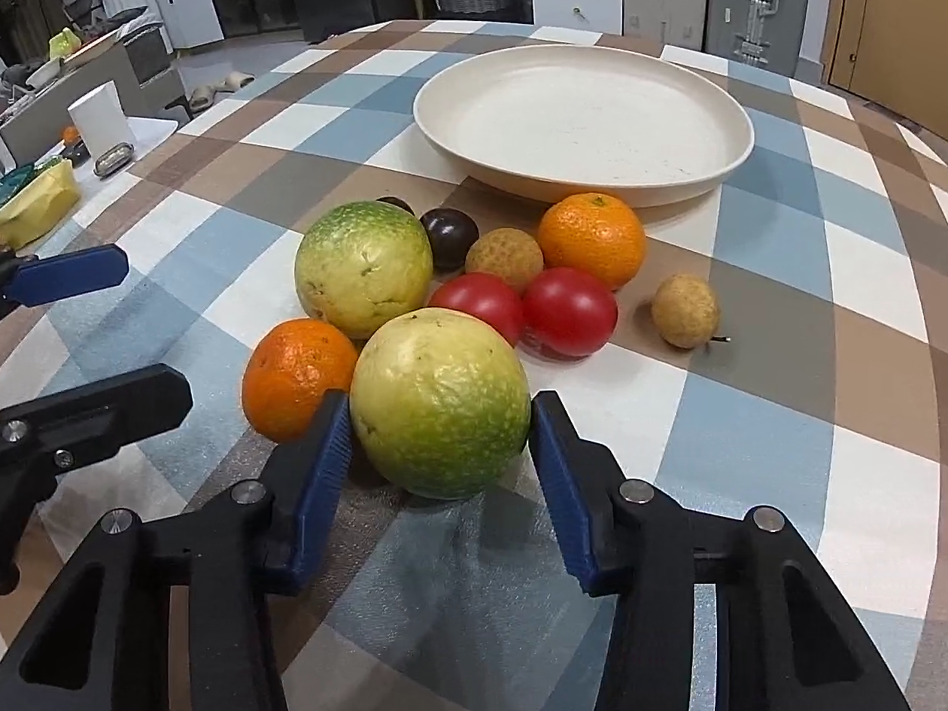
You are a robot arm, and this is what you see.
Do you know how wide the yellow-green round fruit at 438,397 is? Answer: 45 millimeters.
Between the cream round plate at 551,123 and the yellow-green round fruit at 438,397, which is at greater depth? Answer: The cream round plate.
